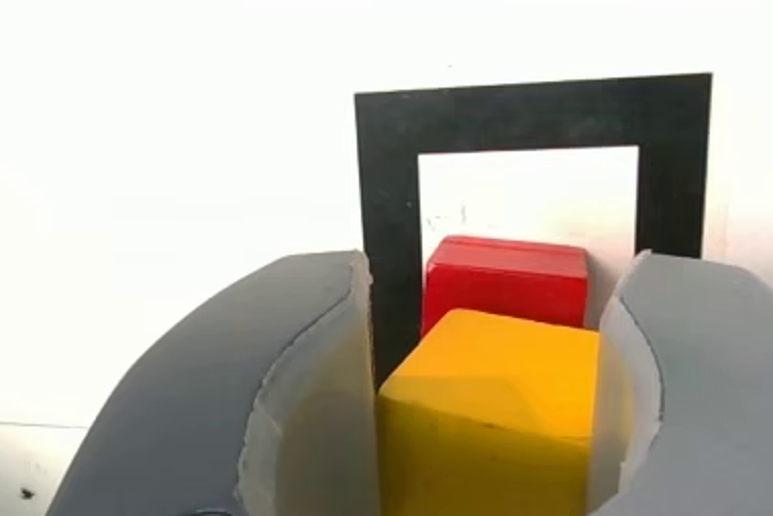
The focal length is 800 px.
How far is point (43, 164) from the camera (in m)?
0.261
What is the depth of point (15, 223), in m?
0.270
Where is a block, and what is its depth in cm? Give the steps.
Pixel: (533, 280)
Edge pixels: (425, 286), (590, 286)
Size in pixels = 590 − 425 = 165 px
True size ≈ 4.1 cm
Distance = focal length × true size / size in pixels = 800 × 4.1 / 165 = 19.9 cm
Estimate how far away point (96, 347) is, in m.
0.277
